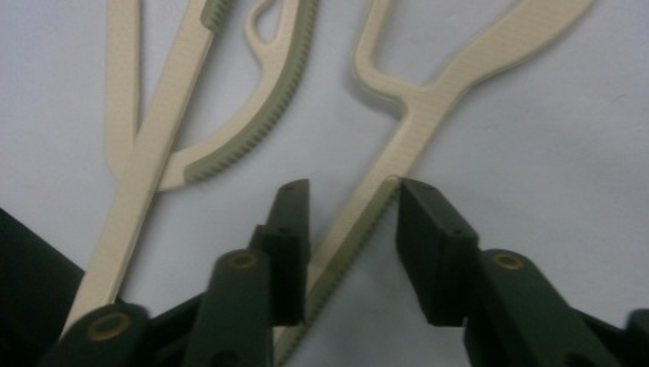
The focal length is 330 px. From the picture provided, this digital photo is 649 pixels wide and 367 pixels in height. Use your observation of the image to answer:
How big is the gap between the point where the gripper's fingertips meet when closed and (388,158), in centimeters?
2.0

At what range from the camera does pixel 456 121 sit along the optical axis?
0.112 meters

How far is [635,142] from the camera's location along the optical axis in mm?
108

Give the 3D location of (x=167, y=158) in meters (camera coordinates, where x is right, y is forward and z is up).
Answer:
(-0.055, 0.117, 0.009)

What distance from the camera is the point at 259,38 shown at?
11.7cm

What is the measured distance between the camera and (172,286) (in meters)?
0.115

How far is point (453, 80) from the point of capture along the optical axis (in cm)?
11.3

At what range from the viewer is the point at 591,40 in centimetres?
11.1

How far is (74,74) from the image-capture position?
123 mm

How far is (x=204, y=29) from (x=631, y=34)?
145 millimetres

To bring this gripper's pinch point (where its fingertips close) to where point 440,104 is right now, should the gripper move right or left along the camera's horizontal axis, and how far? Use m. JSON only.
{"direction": "right", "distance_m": 0.031}

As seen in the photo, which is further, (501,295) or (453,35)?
(453,35)

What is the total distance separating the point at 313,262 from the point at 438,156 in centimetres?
5.5

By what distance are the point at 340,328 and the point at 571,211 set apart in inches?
3.33

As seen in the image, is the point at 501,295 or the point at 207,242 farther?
the point at 207,242

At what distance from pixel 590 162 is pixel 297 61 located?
103 mm

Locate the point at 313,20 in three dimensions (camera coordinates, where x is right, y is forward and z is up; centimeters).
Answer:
(-0.4, 11.7, 5.8)

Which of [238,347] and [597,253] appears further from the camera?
[597,253]

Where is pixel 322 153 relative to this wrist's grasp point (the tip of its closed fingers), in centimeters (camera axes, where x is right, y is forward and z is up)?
(-0.9, 0.2, 1.7)

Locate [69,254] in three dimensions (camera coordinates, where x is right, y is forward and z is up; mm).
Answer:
(-91, 118, -26)

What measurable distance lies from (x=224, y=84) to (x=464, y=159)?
87mm

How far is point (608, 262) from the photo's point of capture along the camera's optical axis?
106mm

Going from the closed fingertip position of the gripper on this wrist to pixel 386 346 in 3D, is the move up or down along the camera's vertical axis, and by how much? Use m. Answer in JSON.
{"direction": "down", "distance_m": 0.047}

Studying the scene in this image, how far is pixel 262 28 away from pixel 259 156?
1.83 inches

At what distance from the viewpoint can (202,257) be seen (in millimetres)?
115
